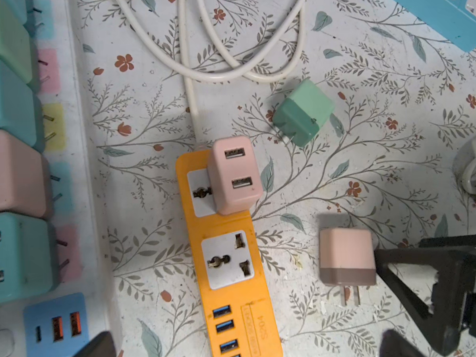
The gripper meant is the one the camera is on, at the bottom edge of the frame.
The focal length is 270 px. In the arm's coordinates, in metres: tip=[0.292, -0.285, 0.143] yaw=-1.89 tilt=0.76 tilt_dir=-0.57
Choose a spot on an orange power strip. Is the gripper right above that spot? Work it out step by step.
Orange power strip: pixel (228, 268)
Where the gripper would land: (213, 307)
Gap right in the image ≈ 0.011 m
Gap up in the image ≈ 0.025 m
Image right, in the arm's axes = (cos(yaw), sin(yaw)) = (cos(-1.89), sin(-1.89)) = (-0.314, -0.949)
Image up, in the arm's axes = (-sin(yaw), cos(yaw)) = (0.949, -0.314)
Move = gap right × image right + gap up × image up = 0.011 × (-0.314, -0.949) + 0.025 × (0.949, -0.314) = (0.020, -0.018) m
Goal = tip + move = (0.292, -0.285) + (0.020, -0.018) = (0.312, -0.303) m
Length of the move = √(0.020² + (-0.018)²) = 0.027 m
Lined up (within 0.02 m)? 0.027 ≥ 0.02, so no
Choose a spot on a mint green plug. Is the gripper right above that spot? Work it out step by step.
Mint green plug: pixel (305, 115)
Where the gripper would land: (213, 307)
Gap right in the image ≈ 0.079 m
Gap up in the image ≈ 0.150 m
Image right, in the arm's axes = (cos(yaw), sin(yaw)) = (cos(-1.89), sin(-1.89)) = (-0.314, -0.949)
Image up, in the arm's axes = (-sin(yaw), cos(yaw)) = (0.949, -0.314)
Move = gap right × image right + gap up × image up = 0.079 × (-0.314, -0.949) + 0.150 × (0.949, -0.314) = (0.118, -0.122) m
Goal = tip + move = (0.292, -0.285) + (0.118, -0.122) = (0.410, -0.407) m
Length of the move = √(0.118² + (-0.122)²) = 0.170 m
Lined up (within 0.02 m)? 0.170 ≥ 0.02, so no
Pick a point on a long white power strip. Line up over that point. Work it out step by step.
Long white power strip: pixel (73, 79)
Where the gripper would land: (213, 307)
Gap right in the image ≈ -0.109 m
Gap up in the image ≈ 0.154 m
Image right, in the arm's axes = (cos(yaw), sin(yaw)) = (cos(-1.89), sin(-1.89)) = (-0.314, -0.949)
Image up, in the arm's axes = (-sin(yaw), cos(yaw)) = (0.949, -0.314)
Move = gap right × image right + gap up × image up = -0.109 × (-0.314, -0.949) + 0.154 × (0.949, -0.314) = (0.180, 0.055) m
Goal = tip + move = (0.292, -0.285) + (0.180, 0.055) = (0.472, -0.230) m
Length of the move = √(0.180² + 0.055²) = 0.188 m
Lined up before moving (within 0.02 m)? 0.188 ≥ 0.02, so no
